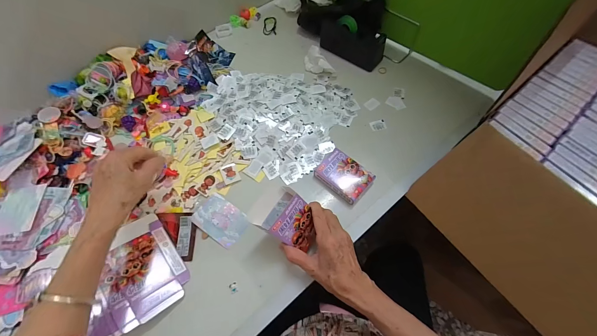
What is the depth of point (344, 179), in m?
0.445
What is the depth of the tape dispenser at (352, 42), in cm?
58.1
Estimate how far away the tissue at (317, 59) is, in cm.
58.3
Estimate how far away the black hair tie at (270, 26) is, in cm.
66.9
